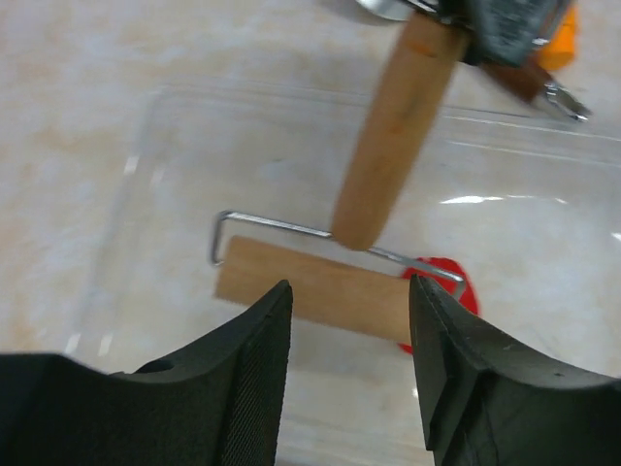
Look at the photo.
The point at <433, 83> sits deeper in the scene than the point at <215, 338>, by 3.3 centimeters.
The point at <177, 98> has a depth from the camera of 34.4 centimeters.
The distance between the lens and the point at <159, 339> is 29.7 centimeters.
